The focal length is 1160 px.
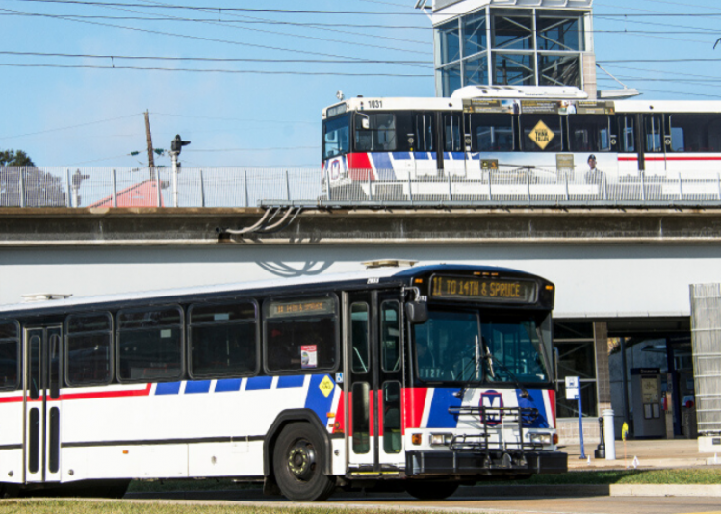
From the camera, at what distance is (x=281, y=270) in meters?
31.4

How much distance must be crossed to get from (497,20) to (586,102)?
26.1 m

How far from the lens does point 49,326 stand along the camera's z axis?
17.9 metres

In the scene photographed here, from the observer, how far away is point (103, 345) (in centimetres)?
1732

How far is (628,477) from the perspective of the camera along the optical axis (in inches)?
713

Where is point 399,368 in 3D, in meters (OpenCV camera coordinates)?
(0.48, 1.39, 14.62)

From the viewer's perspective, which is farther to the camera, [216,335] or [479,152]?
[479,152]

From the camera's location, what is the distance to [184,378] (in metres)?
16.4

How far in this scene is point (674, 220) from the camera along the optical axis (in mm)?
33859

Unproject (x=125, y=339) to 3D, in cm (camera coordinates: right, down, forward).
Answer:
(-347, 122, 1711)

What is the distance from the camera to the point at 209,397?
16181 mm

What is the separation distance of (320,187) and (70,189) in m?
6.66

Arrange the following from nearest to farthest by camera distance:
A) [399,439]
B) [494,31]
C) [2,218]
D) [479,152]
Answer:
[399,439] → [2,218] → [479,152] → [494,31]

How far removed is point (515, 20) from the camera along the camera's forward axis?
63708 millimetres

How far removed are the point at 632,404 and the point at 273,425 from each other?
3172cm

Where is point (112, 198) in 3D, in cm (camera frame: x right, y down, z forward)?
(-653, -153, 3040)

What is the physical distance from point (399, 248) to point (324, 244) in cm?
222

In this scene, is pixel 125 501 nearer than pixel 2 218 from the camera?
Yes

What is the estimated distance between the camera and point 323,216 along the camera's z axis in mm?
31504

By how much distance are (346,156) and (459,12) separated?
103ft

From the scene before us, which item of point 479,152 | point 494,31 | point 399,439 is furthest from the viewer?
point 494,31

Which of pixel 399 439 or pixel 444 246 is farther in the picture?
pixel 444 246

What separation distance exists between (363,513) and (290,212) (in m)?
19.3
